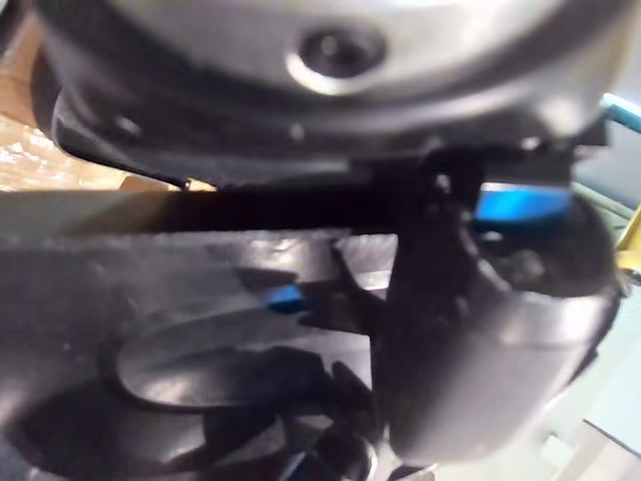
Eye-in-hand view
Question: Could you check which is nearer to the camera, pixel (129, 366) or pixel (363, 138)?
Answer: pixel (363, 138)

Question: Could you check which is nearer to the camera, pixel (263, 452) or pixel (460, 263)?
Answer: pixel (460, 263)

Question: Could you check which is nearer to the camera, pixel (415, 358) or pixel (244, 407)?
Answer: pixel (415, 358)

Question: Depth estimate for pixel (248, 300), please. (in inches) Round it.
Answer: 3

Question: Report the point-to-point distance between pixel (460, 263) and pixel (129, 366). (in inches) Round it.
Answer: 3

